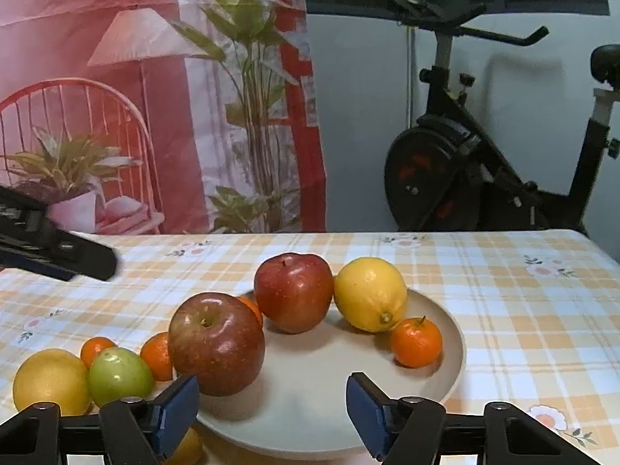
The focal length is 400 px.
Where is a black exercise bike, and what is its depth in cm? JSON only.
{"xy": [479, 170], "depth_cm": 112.4}
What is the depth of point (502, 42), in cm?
100.3
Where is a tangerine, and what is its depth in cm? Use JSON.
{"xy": [417, 341], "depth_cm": 24.6}
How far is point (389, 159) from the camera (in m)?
1.448
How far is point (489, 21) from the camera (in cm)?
105.2
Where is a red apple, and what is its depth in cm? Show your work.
Position in the image: (294, 290)
Endpoints: (293, 252), (293, 334)
Apparent size = 334 - 252 = 82 px
Actual size ≈ 6.1 cm
Depth = focal length × actual size / apparent size = 400 × 6.1 / 82 = 29.8 cm
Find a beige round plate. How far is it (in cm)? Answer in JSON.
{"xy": [452, 358], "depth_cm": 23.7}
